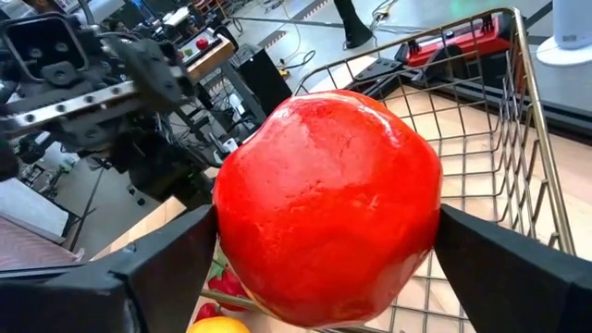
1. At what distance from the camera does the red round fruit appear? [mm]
85 millimeters
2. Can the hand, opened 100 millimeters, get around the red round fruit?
Yes
